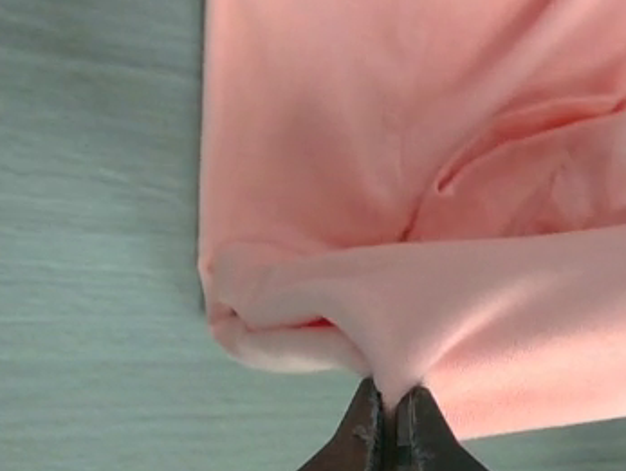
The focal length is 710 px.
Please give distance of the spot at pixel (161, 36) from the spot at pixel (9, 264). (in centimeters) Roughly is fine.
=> I'd say 10 centimeters.
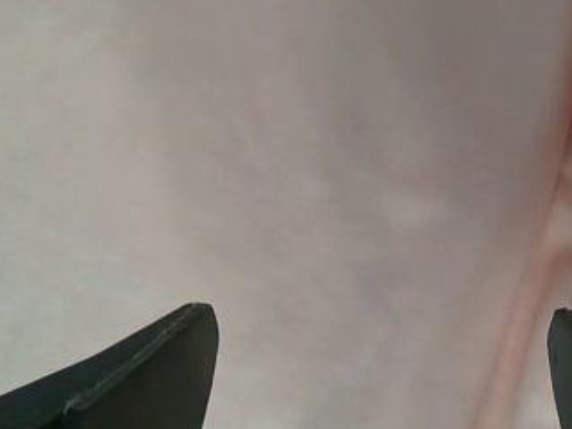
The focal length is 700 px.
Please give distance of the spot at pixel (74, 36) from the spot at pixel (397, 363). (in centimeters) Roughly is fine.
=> I'd say 15 centimeters.
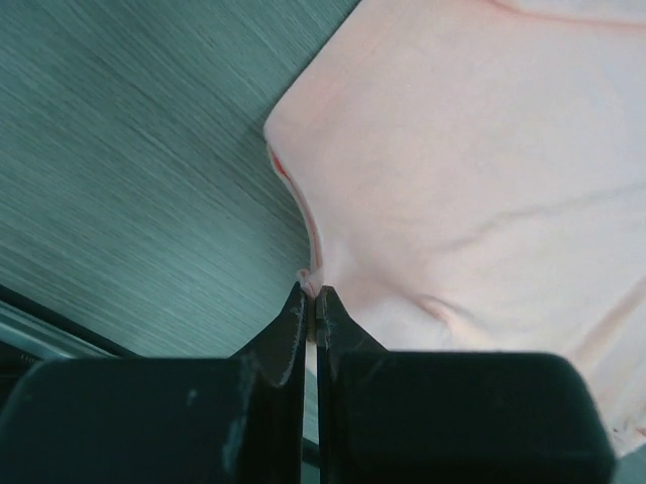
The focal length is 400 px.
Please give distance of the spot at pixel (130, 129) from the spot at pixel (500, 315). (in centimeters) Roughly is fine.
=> I'd say 33 centimeters.
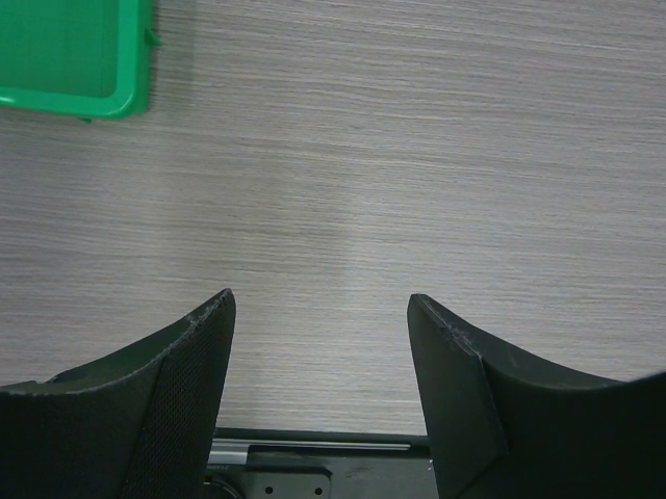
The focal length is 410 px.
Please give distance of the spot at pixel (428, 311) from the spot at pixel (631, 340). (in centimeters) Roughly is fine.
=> I'd say 33 centimeters.
